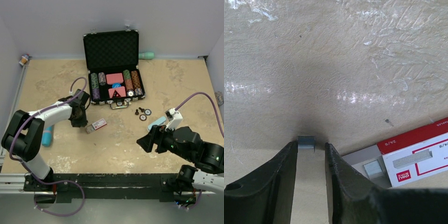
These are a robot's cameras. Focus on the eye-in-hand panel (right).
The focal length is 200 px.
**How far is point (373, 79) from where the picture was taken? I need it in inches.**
Looks like 5.2 inches.

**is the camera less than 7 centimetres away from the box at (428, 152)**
Nope.

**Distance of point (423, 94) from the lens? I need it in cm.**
The camera is 14.1 centimetres from point (423, 94).

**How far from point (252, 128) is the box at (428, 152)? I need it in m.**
0.125 metres or so.

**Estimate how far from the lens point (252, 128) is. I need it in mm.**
That's 136 millimetres.

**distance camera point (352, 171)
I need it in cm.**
Somewhere near 9.1 centimetres.

